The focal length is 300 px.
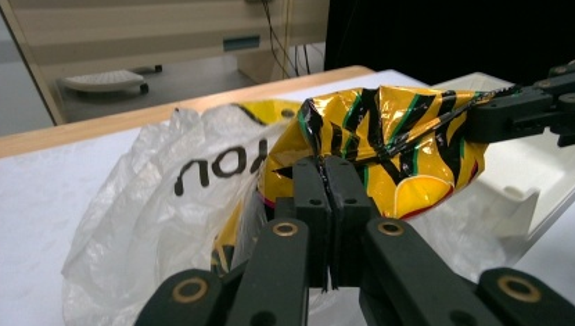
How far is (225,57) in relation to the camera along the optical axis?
2413 millimetres

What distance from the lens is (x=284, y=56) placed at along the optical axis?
175.3cm

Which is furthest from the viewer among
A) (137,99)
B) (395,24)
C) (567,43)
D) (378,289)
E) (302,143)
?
(137,99)

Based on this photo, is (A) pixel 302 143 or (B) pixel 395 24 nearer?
(A) pixel 302 143

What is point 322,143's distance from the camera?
13.8cm

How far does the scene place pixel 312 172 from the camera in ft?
0.325

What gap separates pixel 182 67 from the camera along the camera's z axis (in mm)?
2200

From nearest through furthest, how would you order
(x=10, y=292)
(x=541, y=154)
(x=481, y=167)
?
(x=481, y=167) → (x=10, y=292) → (x=541, y=154)

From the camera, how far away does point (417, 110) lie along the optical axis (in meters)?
0.164

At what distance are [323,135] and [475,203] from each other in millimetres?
233

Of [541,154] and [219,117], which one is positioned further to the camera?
[541,154]

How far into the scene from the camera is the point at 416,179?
146mm

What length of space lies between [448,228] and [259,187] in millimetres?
251

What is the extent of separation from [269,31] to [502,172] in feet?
4.822

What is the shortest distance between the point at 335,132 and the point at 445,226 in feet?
0.774

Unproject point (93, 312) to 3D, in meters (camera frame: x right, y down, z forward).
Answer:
(-0.149, 0.115, 0.230)

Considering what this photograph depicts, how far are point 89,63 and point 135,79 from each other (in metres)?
0.520

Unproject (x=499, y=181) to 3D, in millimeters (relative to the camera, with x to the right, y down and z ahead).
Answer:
(288, 24, 403)

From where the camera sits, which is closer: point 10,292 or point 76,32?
point 10,292

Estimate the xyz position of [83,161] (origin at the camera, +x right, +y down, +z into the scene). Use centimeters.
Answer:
(-25.7, -0.2, 37.9)

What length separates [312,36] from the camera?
5.845 feet

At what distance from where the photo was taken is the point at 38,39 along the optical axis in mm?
1126

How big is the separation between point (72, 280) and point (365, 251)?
10.92 inches
